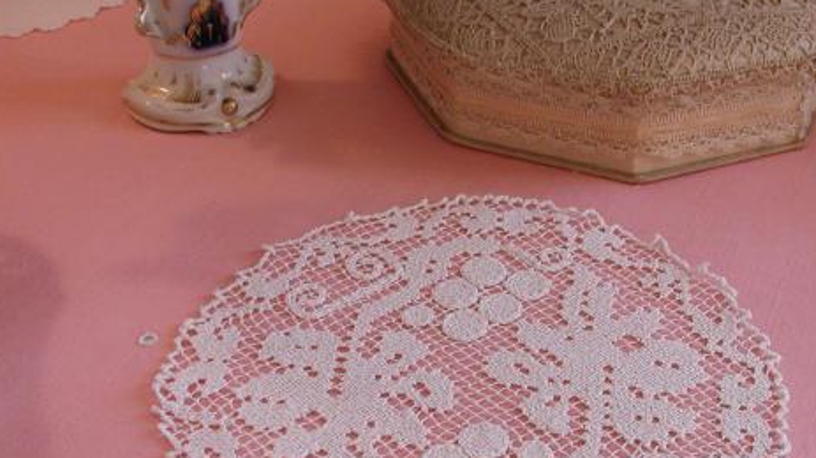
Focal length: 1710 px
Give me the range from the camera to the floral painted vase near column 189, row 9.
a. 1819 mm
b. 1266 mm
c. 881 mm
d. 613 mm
c
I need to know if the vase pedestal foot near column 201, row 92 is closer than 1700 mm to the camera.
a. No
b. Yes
b
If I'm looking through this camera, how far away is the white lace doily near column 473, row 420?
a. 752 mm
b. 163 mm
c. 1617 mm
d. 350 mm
a
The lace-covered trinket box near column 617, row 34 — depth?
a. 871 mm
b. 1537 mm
a
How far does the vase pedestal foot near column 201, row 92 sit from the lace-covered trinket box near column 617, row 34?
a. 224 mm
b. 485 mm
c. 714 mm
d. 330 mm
a
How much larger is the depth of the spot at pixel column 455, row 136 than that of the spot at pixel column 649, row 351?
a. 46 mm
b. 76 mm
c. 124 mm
c
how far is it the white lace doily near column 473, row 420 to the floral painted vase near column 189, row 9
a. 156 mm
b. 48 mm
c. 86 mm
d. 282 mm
d
